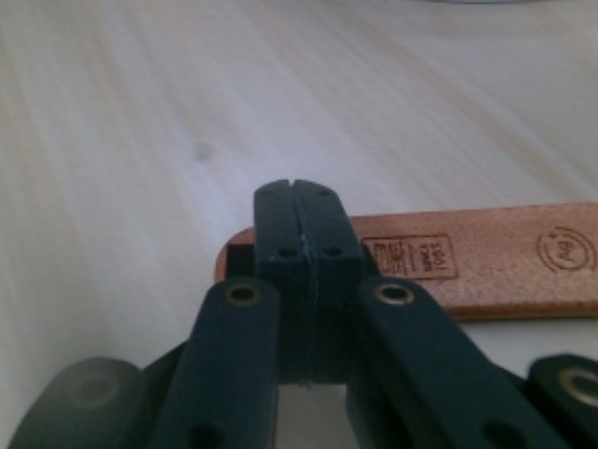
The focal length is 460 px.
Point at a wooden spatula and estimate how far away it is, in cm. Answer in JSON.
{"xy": [549, 261], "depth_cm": 10.1}
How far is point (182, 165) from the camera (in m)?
0.135
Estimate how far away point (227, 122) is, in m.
0.141
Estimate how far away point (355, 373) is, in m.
0.075
